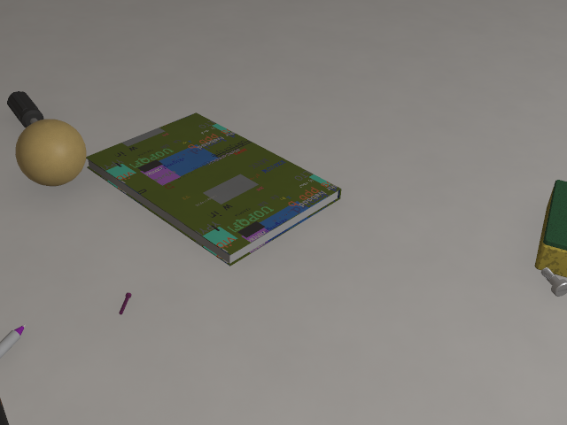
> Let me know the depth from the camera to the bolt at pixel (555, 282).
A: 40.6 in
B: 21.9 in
B
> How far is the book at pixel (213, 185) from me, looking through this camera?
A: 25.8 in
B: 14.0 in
A
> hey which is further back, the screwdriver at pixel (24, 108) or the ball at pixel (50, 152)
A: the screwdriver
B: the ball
A
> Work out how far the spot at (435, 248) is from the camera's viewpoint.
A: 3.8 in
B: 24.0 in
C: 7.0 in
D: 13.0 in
B
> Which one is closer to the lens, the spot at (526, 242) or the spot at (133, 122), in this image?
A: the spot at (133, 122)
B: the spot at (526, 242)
B
